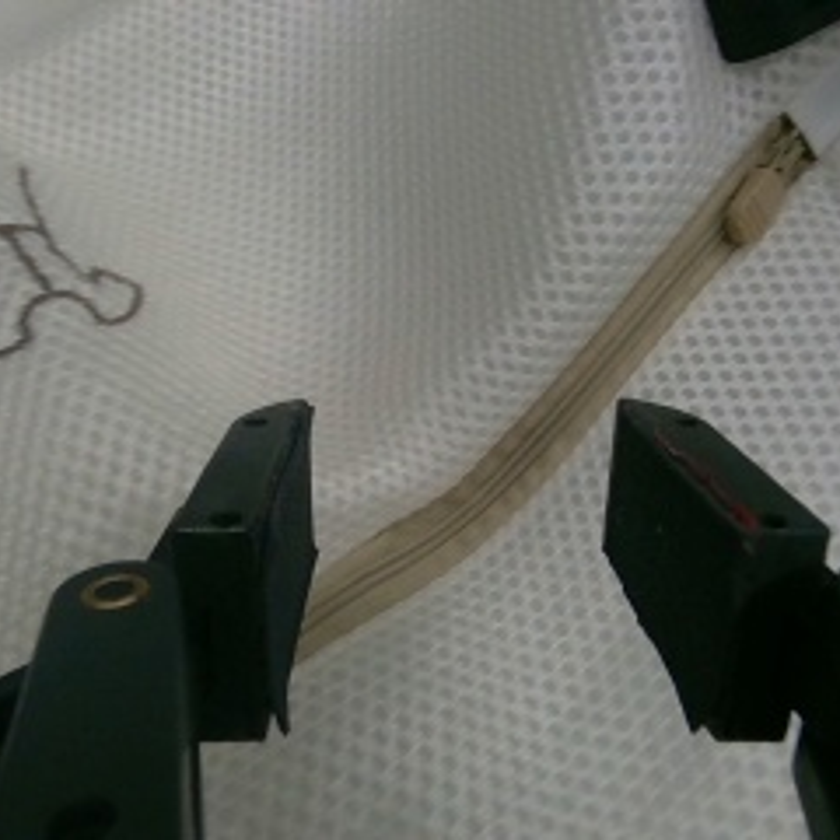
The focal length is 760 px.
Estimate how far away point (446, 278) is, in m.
0.19
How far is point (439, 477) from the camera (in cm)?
17.5
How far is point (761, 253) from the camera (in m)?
0.17
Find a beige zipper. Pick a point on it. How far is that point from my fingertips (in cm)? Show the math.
Where the fingertips would meet: pixel (453, 470), depth ≈ 11.4 cm
Beige zipper: pixel (418, 551), depth ≈ 16.7 cm
Ahead = object depth - fingertip depth = 16.7 - 11.4 = 5.3 cm
Right of the fingertips ≈ -0.3 cm
Down from the fingertips ≈ 2.1 cm
Straight-line distance = √(ahead² + right² + down²) = √(5.3² + (-0.3)² + 2.1²) = 5.7 cm
